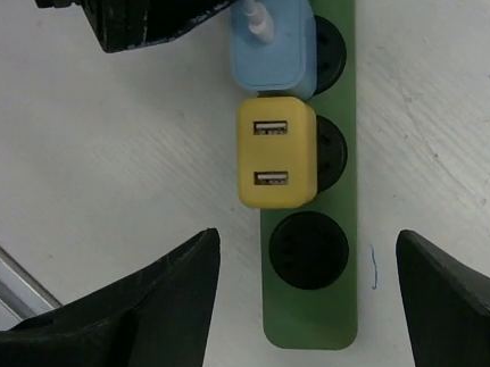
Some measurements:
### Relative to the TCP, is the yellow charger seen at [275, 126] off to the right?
nope

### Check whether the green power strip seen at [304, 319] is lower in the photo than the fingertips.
yep

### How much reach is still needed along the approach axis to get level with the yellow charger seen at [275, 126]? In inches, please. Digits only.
1.3

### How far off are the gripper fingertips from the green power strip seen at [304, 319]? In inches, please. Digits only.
2.8

